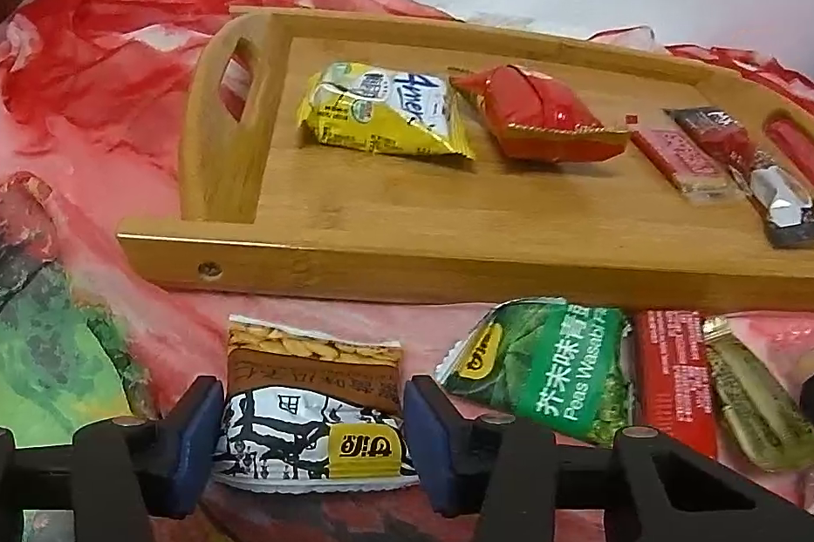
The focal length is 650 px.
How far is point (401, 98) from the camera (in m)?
0.309
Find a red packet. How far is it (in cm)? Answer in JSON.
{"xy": [673, 367], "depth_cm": 18.9}
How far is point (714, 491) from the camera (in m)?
0.076
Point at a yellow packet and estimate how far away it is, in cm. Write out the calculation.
Location: (363, 107)
Endpoints: (305, 97), (462, 123)
Span in pixels = sqrt((462 - 305)**2 + (123 - 97)**2) = 159 px
Physical span ~ 7.5 cm
Distance = focal length * physical span / span in pixels = 650 * 7.5 / 159 = 30.7 cm
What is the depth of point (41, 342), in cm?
21.0
